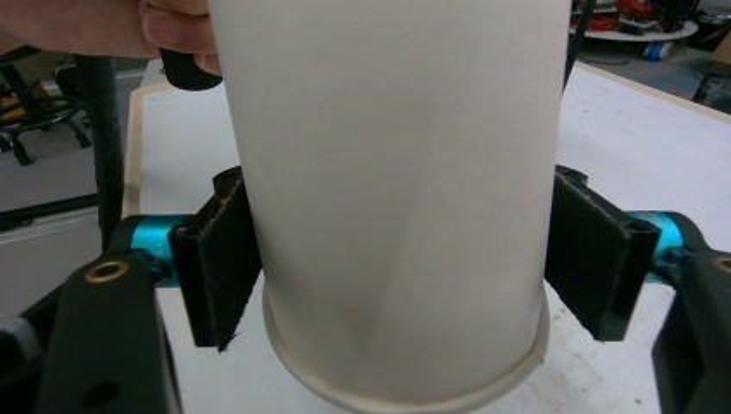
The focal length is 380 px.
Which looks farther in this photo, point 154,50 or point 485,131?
point 154,50

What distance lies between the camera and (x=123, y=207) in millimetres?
277

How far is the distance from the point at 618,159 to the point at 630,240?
28.6 cm

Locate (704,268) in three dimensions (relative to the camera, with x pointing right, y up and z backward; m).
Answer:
(0.063, -0.011, -0.069)

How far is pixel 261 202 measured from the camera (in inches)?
3.21

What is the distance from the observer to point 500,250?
75 millimetres

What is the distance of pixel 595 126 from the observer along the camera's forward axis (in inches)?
13.85

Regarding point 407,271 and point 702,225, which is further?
point 702,225

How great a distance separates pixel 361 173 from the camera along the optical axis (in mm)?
65

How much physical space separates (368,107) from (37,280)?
55.35 inches

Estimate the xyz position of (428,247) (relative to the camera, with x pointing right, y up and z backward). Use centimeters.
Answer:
(1.2, -0.8, -7.0)

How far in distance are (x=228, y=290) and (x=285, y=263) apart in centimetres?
1.4

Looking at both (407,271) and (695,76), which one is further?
(695,76)

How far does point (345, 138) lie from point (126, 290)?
0.045 meters

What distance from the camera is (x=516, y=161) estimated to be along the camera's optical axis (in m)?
0.069

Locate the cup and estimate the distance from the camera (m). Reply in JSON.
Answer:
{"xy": [397, 156], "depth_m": 0.063}

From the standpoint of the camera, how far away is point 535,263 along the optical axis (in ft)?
0.280

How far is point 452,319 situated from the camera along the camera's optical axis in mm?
78
